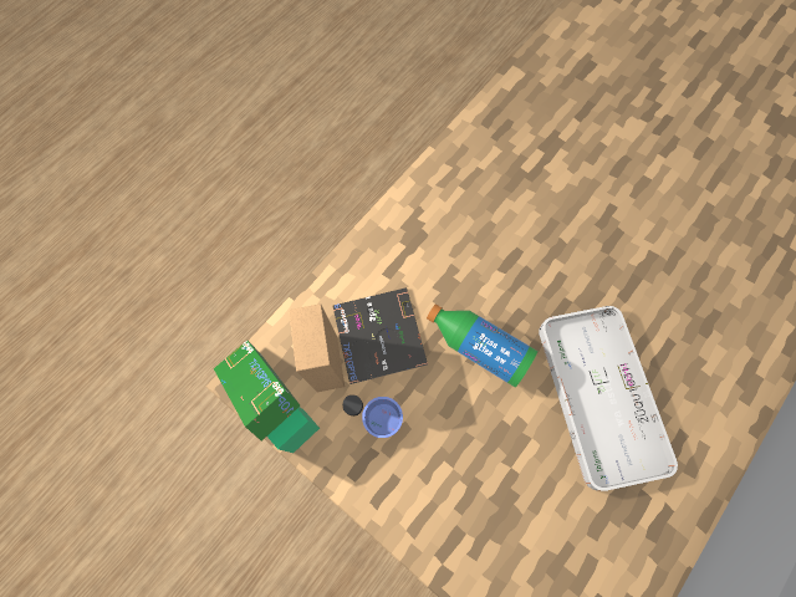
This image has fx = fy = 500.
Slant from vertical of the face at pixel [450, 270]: 90 deg
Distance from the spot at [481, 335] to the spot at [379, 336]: 18 centimeters
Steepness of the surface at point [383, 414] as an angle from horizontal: 0 deg
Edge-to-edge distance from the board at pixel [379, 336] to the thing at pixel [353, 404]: 2 centimeters
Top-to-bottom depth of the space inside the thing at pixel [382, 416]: 3 centimeters
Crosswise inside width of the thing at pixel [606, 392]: 13 centimeters
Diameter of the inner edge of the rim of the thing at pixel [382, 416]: 6 centimeters
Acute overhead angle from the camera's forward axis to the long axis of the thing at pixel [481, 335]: 53 deg
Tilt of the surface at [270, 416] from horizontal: 50 deg
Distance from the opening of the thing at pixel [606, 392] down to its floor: 2 centimeters
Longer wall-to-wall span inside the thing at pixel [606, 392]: 27 centimeters
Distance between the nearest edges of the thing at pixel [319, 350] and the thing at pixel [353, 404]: 2 centimeters
